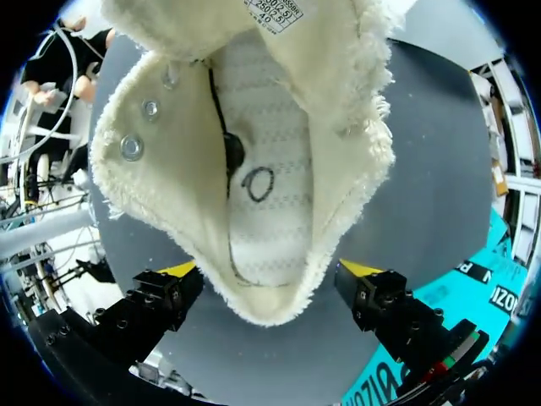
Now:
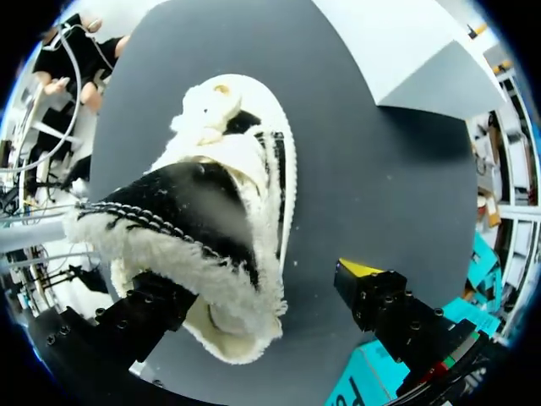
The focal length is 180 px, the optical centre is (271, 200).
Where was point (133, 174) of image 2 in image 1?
hidden
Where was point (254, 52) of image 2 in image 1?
out of view
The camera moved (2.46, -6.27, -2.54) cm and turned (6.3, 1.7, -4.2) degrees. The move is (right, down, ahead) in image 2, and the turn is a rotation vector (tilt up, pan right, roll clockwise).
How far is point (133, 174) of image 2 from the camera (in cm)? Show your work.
Match in image 1: hidden, so can't triangulate
Estimated depth ≈ 16.0 cm
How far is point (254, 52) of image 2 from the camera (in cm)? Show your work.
Match in image 1: out of view, so can't triangulate
Estimated depth ≈ 16.2 cm
